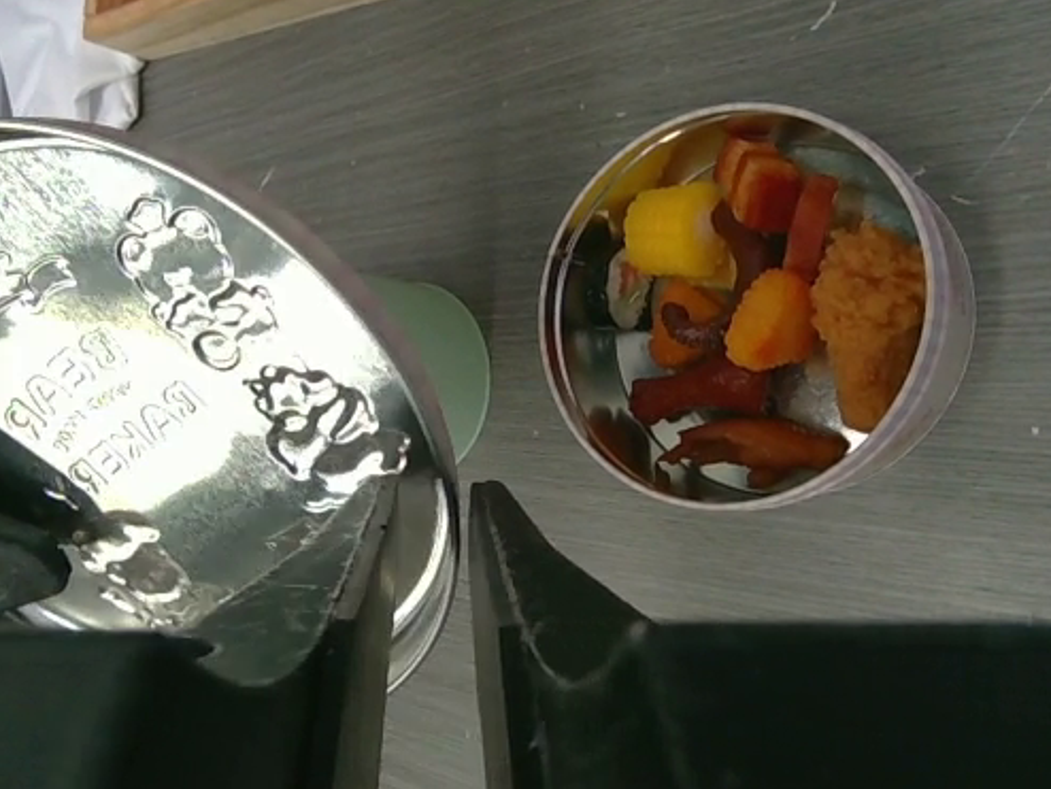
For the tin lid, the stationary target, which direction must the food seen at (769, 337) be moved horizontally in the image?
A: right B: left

B: left

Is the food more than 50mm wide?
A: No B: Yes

A: No

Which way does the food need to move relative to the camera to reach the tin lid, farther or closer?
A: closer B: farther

A: closer

